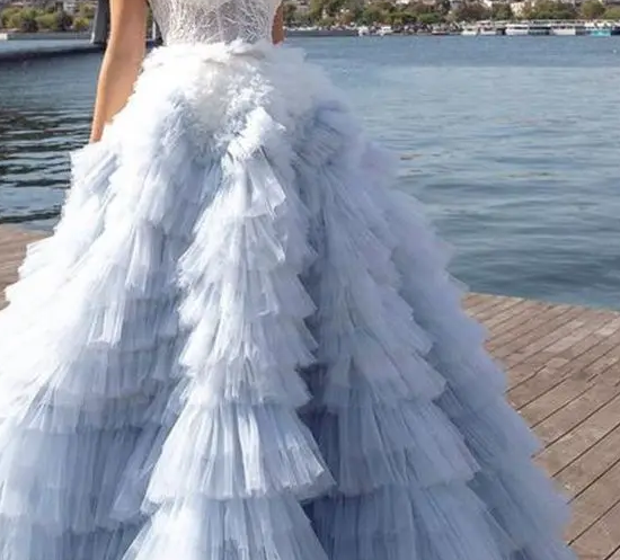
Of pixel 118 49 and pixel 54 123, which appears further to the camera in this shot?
pixel 54 123

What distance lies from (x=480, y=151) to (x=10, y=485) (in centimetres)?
2529

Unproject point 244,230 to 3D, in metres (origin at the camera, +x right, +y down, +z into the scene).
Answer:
(-0.14, -0.10, 2.41)

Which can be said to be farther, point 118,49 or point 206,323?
point 118,49

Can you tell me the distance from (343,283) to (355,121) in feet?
1.49

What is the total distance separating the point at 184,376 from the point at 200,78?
27.9 inches

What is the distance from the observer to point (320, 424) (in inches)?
97.6

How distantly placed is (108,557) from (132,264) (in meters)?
0.60

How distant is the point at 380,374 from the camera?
8.00 ft

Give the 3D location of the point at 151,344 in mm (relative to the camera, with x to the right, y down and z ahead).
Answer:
(-330, 134, 2421)

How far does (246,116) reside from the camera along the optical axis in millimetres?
2597

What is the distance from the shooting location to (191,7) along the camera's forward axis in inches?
108

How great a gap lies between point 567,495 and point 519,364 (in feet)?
5.42

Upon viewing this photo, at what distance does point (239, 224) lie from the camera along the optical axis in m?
2.41

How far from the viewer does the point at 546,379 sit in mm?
5752

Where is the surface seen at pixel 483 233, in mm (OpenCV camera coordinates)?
(2432, -657, 16584)

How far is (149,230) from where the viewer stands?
8.10 ft

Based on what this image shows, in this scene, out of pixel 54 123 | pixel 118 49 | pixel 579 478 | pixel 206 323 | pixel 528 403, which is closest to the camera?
pixel 206 323

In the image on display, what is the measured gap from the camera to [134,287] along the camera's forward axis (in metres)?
2.43

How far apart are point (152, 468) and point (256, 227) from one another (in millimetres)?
535

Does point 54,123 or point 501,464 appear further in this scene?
point 54,123

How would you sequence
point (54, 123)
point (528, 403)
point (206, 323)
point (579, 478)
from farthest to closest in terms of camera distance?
point (54, 123), point (528, 403), point (579, 478), point (206, 323)

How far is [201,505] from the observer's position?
225 centimetres
